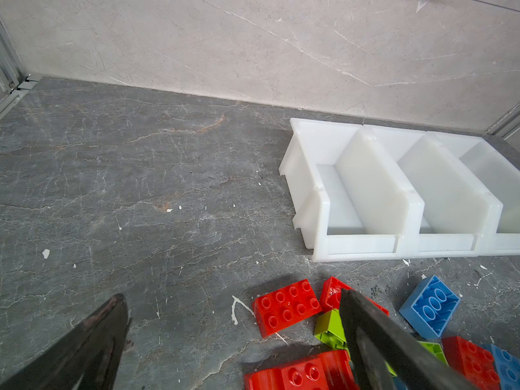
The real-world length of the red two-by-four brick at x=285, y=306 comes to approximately 6.6 centimeters.
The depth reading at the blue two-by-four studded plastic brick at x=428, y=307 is 24.2 centimeters.
